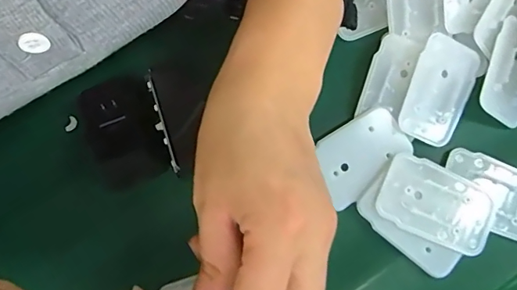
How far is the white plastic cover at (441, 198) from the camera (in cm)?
28.1
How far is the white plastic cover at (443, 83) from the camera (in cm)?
29.9
